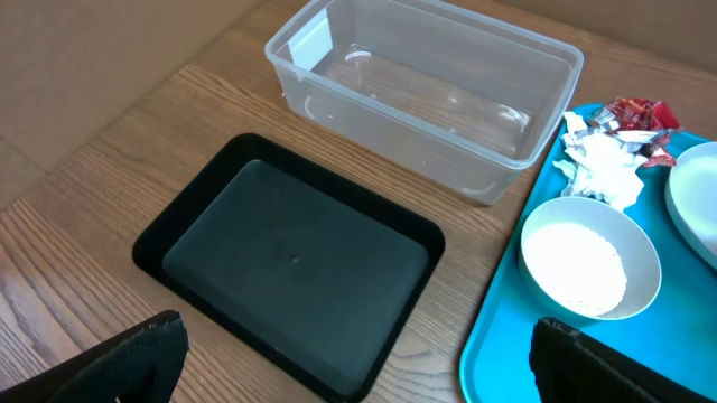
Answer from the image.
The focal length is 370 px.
For the black tray @ (299, 258) to get to the bowl @ (578, 211), it must be dragged across the image to the right.
The black tray @ (299, 258), compared to the smooth teal tray @ (666, 337), appears on the left side in the image.
Considering only the image's vertical axis, the way the smooth teal tray @ (666, 337) lies from the black tray @ (299, 258) is down.
